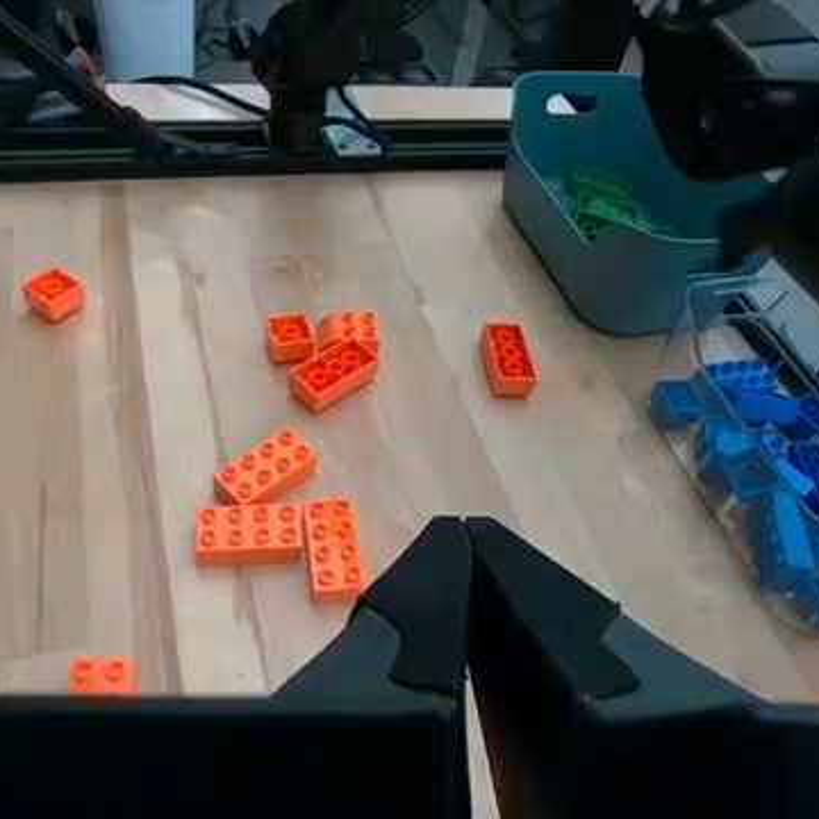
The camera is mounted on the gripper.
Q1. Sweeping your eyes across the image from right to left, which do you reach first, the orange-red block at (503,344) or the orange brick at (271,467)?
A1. the orange-red block

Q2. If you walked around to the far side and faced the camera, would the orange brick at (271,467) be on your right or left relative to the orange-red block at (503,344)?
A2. right

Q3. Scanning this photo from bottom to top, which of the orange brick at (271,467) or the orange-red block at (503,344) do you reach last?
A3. the orange-red block

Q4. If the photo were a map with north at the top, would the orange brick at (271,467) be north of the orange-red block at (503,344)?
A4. no

